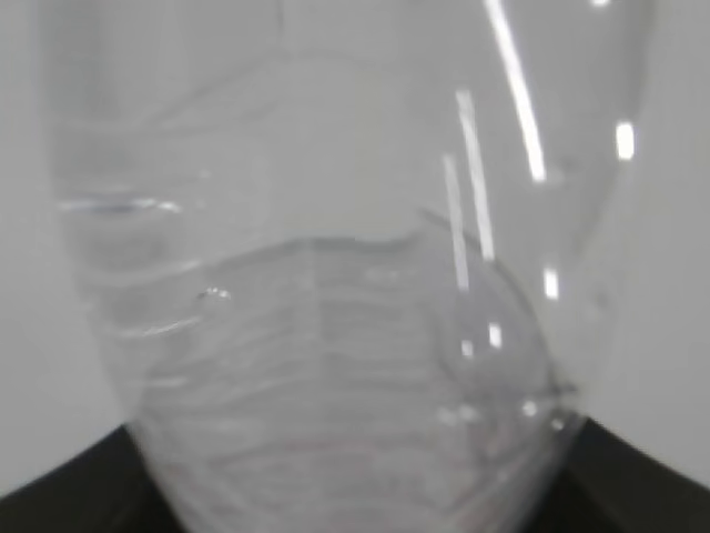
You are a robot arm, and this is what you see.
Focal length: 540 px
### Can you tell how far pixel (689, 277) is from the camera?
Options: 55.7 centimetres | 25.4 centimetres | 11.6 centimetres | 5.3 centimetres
25.4 centimetres

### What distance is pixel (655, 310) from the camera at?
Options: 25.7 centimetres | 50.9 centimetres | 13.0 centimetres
25.7 centimetres

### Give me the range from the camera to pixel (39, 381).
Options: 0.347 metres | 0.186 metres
0.347 metres

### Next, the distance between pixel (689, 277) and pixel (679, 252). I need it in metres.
0.012 metres

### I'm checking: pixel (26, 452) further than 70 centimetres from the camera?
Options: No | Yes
No

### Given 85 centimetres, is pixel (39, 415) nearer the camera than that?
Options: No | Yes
Yes

